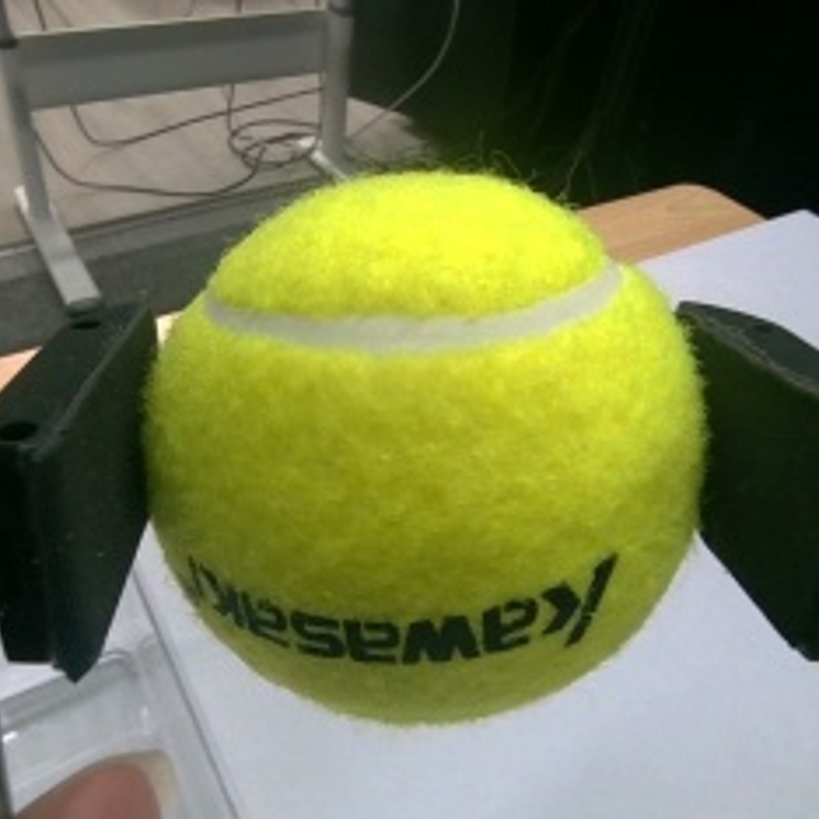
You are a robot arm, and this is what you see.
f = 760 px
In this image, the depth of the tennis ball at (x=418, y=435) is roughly 0.078 meters.
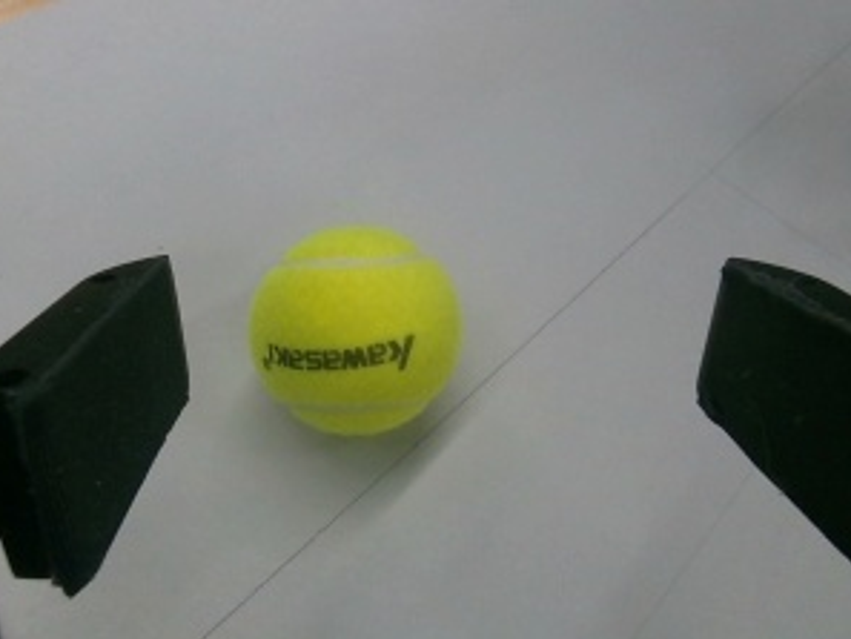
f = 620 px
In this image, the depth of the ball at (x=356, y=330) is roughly 0.170 meters.
